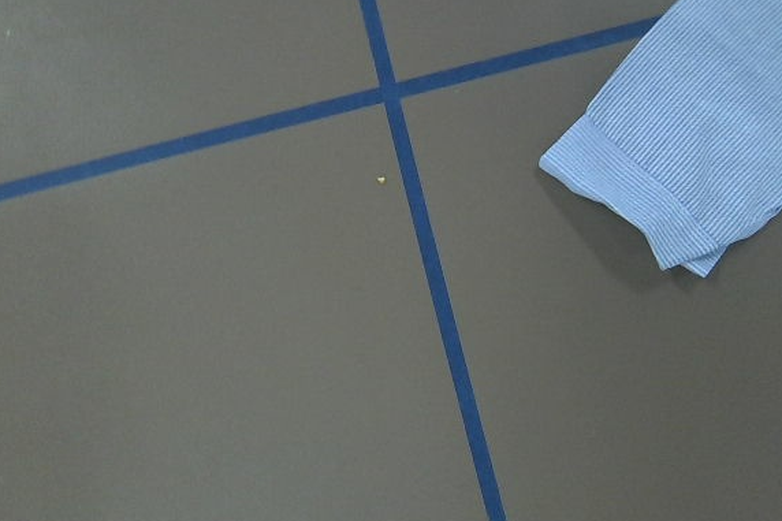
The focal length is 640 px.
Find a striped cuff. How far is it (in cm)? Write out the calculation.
Position in the image: (584, 159)
Opposite edges: (560, 138), (708, 272)
Size in the image = √((708 - 560)² + (272 - 138)²) = 200 px
True size ≈ 11.5 cm
Distance from the camera = focal length · true size / size in the image = 640 · 11.5 / 200 = 36.8 cm
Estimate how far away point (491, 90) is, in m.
0.384
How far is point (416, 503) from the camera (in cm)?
36.9
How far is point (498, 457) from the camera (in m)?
0.370
